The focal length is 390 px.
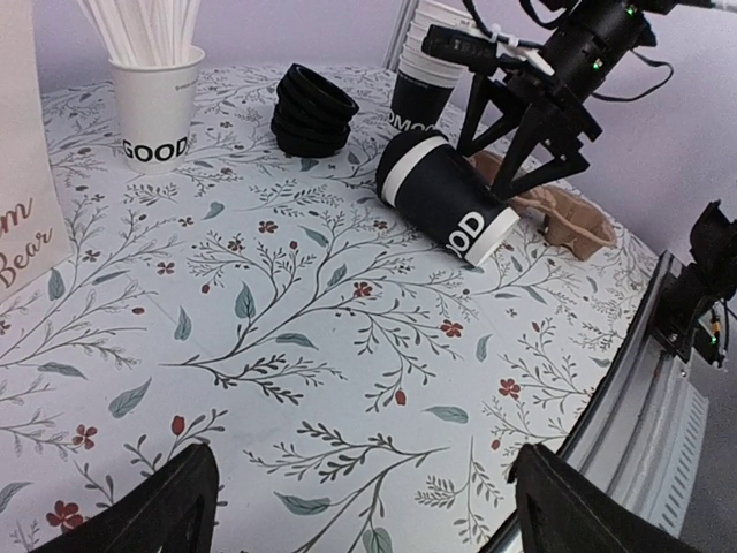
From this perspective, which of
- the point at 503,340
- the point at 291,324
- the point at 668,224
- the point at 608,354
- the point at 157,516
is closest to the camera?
the point at 157,516

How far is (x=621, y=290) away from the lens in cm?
40.7

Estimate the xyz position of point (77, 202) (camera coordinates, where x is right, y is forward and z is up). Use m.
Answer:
(-0.250, 0.275, 0.059)

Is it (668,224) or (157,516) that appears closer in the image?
(157,516)

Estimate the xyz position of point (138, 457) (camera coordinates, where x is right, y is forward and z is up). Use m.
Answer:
(-0.116, 0.163, -0.096)

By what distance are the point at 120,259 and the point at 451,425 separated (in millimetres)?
256

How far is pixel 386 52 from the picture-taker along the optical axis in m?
0.84

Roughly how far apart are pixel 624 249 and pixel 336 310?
465 mm

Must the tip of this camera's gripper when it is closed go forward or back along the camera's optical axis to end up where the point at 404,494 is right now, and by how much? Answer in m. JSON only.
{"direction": "forward", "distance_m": 0.095}

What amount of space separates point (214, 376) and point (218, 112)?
373mm

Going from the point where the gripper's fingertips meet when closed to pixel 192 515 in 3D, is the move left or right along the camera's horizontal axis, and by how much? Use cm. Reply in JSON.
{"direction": "left", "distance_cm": 4.4}

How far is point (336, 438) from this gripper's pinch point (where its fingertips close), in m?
0.12

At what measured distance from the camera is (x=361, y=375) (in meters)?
0.24

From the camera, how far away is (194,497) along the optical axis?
0.08m

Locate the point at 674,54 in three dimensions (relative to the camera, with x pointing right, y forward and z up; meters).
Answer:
(0.514, 0.443, 0.359)

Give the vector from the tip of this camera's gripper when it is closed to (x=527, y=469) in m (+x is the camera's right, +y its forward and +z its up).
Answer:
(0.041, -0.008, 0.001)

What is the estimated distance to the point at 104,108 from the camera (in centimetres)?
40.0

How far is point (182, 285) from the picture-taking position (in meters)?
0.25

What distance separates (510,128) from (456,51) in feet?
0.43

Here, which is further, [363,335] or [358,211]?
[358,211]

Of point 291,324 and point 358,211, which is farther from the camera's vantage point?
point 358,211

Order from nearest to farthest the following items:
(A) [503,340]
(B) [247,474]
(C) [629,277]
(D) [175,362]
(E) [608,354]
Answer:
1. (B) [247,474]
2. (D) [175,362]
3. (A) [503,340]
4. (E) [608,354]
5. (C) [629,277]

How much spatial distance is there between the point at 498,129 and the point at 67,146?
44.9 centimetres

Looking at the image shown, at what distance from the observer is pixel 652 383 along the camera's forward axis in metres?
0.30

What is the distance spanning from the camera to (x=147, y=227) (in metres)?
0.28

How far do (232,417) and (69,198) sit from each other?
0.25 metres

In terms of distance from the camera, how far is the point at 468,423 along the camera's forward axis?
23.3 cm
